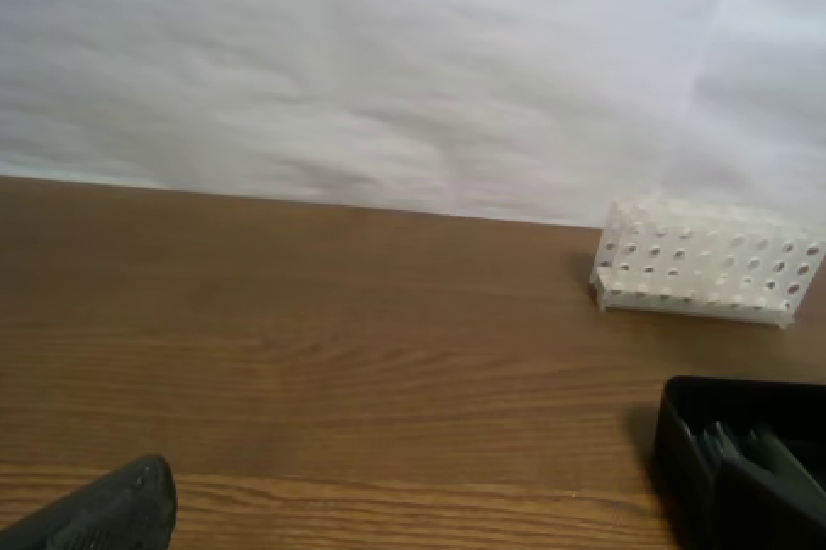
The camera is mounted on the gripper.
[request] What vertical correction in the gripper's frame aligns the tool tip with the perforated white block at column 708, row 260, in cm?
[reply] 11.1 cm down.
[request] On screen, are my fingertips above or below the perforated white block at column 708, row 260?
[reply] Below.
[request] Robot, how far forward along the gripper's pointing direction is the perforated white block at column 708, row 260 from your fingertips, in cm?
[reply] 36.4 cm forward.
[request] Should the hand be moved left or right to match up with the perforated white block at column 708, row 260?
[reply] Right!
